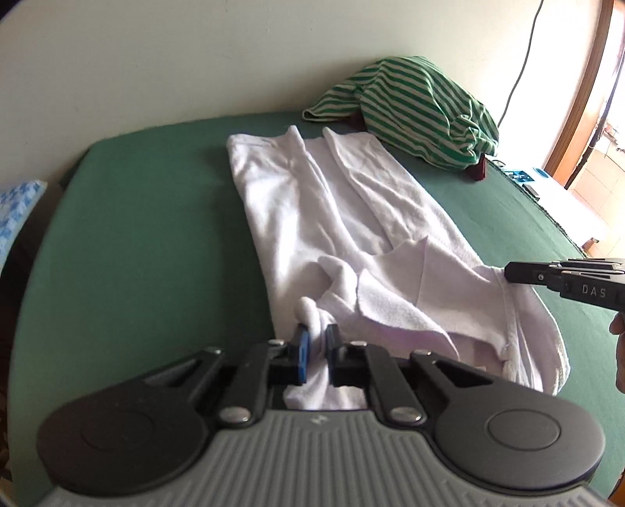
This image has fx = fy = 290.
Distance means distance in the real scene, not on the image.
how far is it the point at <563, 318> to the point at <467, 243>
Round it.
About 6 inches.

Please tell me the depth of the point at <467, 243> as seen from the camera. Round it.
About 12 inches.

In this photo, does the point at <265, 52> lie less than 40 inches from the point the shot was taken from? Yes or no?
Yes.

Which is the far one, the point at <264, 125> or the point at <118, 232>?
The point at <264, 125>.

